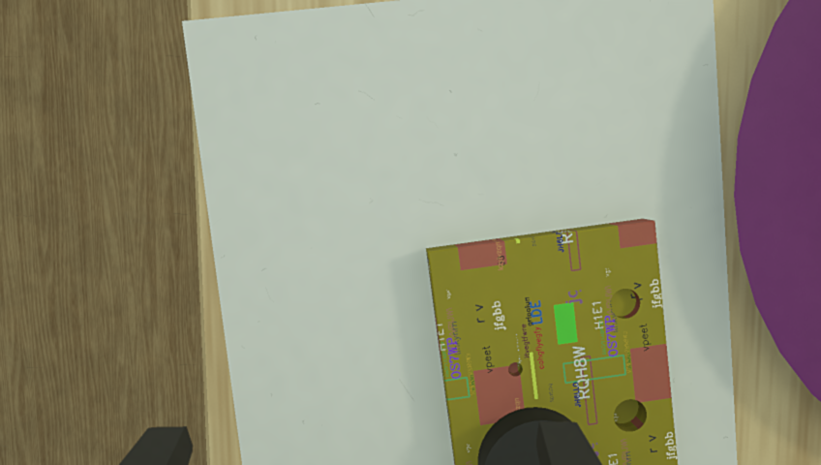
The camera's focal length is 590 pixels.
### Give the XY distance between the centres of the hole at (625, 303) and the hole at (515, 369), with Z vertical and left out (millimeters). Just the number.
53

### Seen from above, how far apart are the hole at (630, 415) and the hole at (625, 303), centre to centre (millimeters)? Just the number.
48

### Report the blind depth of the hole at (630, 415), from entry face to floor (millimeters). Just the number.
9

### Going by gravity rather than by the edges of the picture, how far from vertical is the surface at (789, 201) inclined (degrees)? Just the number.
76

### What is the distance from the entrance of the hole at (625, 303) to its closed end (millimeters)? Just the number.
4

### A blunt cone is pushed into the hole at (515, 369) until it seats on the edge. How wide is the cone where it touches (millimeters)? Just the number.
6

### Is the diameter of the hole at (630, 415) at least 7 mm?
yes

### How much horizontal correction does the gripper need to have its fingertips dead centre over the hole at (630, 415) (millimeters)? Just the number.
120

